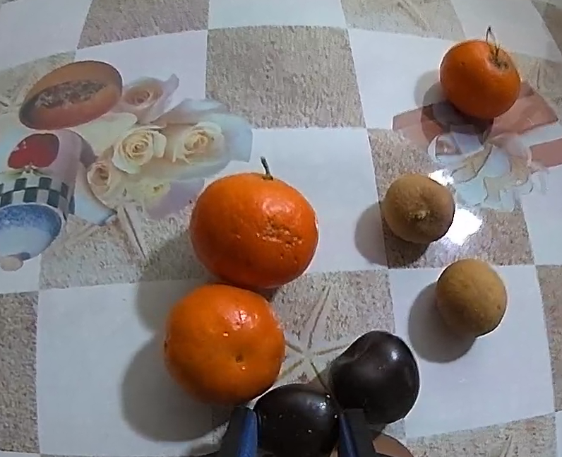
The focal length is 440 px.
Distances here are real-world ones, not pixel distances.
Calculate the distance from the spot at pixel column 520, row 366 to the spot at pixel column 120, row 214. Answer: Around 16.3 cm
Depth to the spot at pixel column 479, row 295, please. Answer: Around 12.8 cm
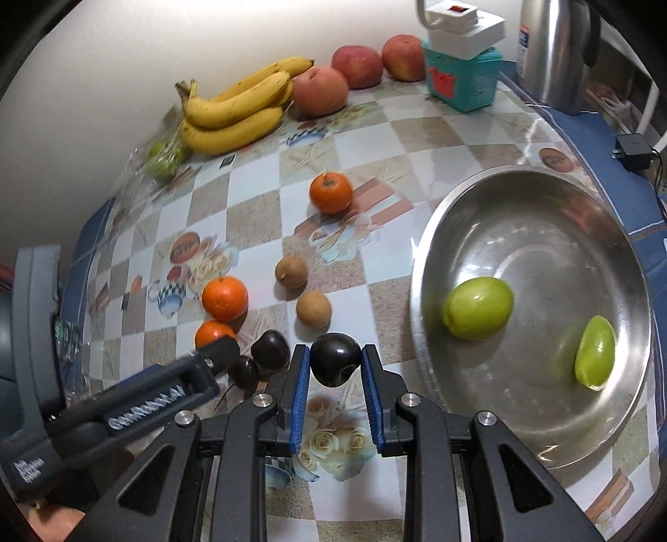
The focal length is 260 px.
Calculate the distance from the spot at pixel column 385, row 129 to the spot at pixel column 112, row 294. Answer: Around 44.2 cm
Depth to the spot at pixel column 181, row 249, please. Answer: Around 26.2 cm
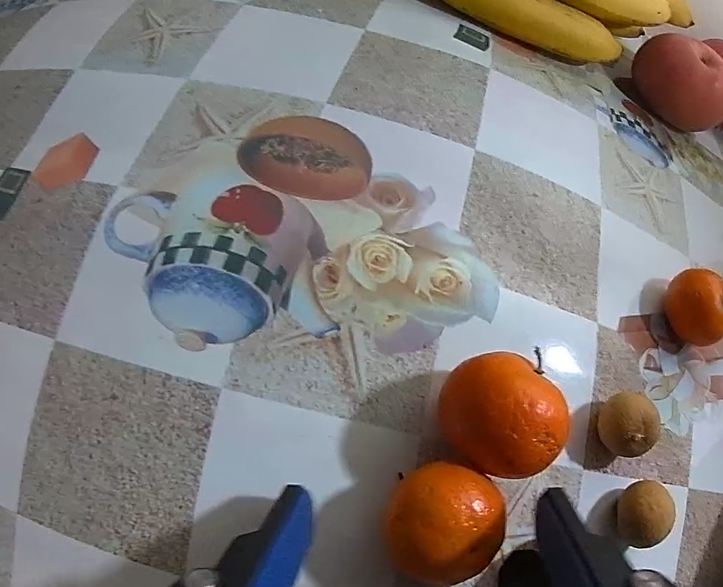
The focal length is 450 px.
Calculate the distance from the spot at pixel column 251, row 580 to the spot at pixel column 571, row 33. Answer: Around 28.6 cm
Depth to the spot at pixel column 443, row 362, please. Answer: Around 14.5 cm
